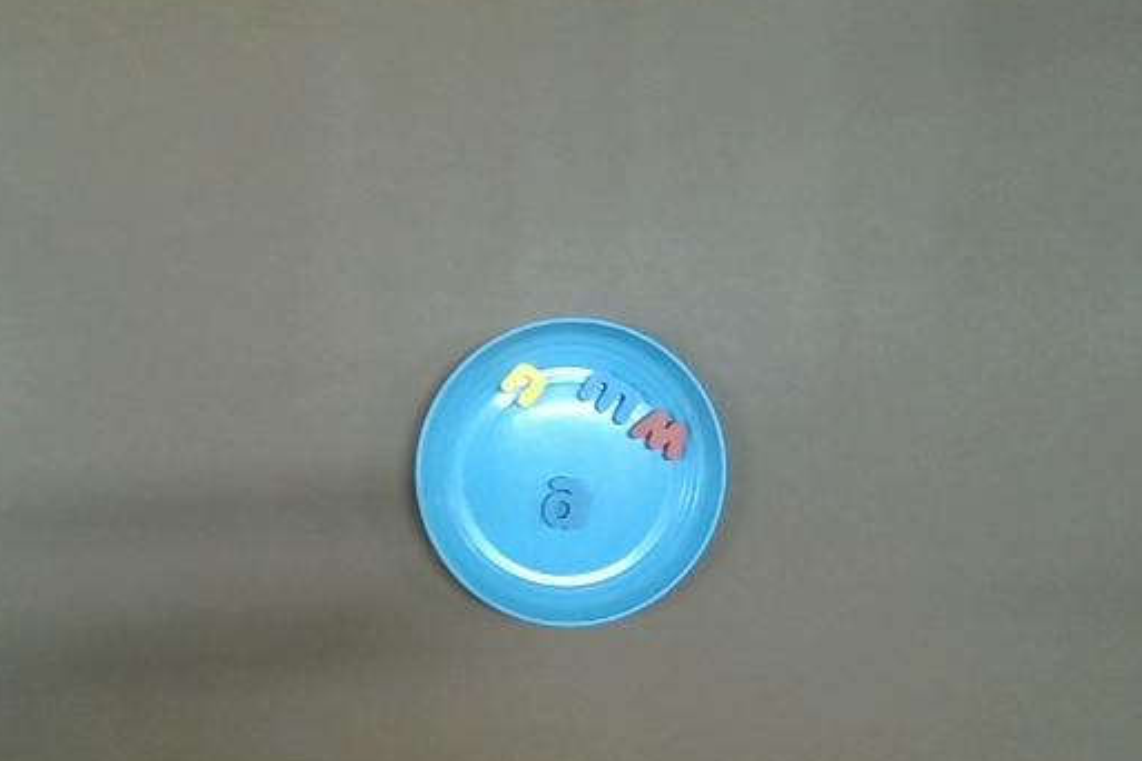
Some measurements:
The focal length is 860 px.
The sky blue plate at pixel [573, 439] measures 8 in across.
